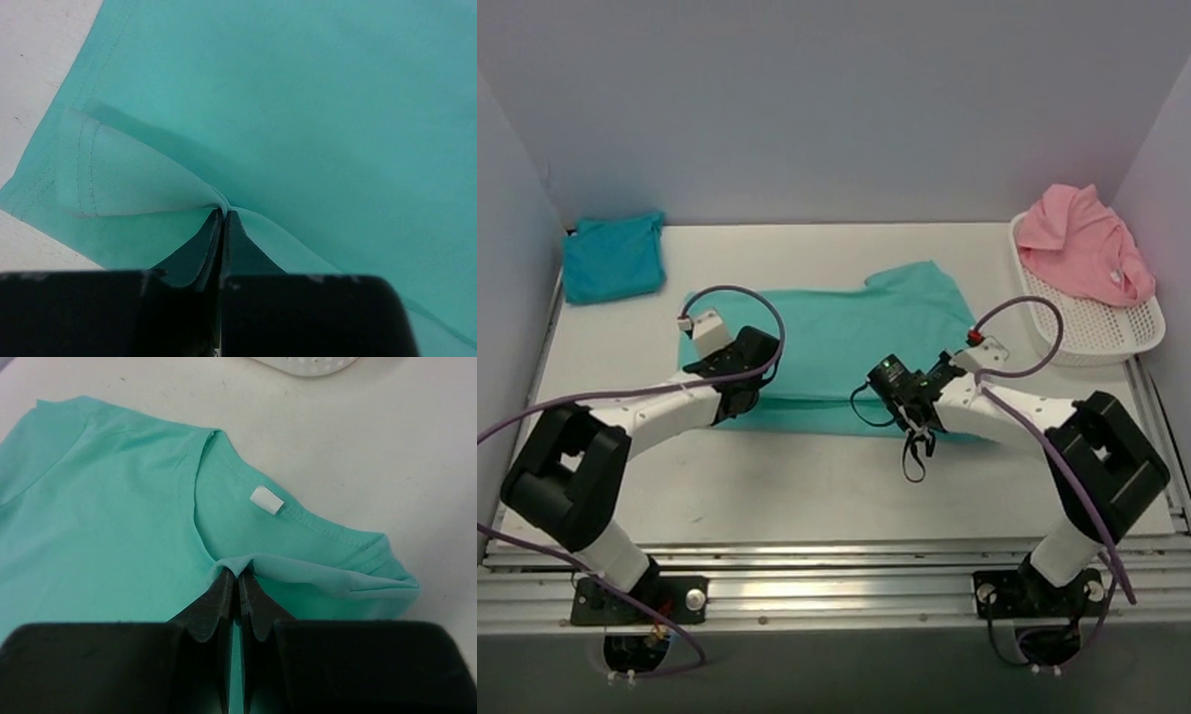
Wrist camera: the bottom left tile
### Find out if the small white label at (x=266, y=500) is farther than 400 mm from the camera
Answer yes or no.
No.

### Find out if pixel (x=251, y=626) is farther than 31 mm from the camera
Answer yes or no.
Yes.

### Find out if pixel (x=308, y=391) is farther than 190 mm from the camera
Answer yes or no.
Yes.

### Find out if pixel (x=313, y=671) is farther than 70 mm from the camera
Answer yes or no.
No.

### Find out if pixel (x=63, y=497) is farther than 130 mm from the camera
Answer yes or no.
Yes.

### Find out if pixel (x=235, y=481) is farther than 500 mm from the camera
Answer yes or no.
No.

